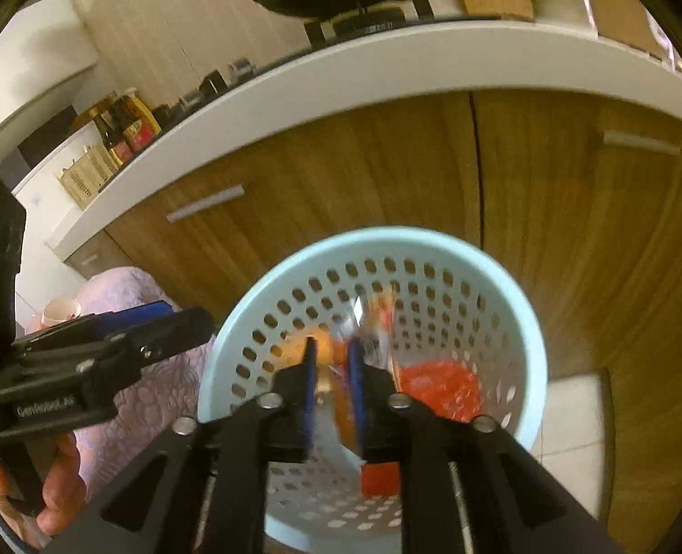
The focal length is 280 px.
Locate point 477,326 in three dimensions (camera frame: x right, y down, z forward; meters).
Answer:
(0.125, 0.044, 0.229)

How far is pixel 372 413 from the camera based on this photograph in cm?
7.8

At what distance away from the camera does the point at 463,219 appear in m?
0.264

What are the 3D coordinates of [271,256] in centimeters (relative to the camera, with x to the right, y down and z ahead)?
(-9.4, -2.7, 36.7)

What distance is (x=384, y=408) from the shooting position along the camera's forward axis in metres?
0.079

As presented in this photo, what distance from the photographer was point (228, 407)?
0.702 feet

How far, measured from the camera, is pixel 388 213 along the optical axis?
27.8 cm

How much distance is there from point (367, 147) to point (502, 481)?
0.243 meters

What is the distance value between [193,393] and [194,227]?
0.221 meters

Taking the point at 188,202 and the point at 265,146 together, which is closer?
the point at 265,146

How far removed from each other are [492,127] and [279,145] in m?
0.190

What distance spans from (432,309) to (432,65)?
0.241m

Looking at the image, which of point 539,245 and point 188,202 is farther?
point 188,202

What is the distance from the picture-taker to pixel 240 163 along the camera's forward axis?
9.96 inches

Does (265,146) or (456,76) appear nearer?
(456,76)

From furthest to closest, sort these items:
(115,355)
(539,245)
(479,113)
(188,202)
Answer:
(188,202), (539,245), (479,113), (115,355)

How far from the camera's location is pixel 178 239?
0.369 metres

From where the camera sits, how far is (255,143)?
0.232 meters

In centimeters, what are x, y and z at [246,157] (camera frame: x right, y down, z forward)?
(-9.3, -11.9, 24.6)

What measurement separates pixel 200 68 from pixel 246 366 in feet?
2.952

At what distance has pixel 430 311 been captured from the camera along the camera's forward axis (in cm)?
29.7

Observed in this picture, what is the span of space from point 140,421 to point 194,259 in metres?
0.274

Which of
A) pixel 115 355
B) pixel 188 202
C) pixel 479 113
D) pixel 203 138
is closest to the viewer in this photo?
pixel 115 355
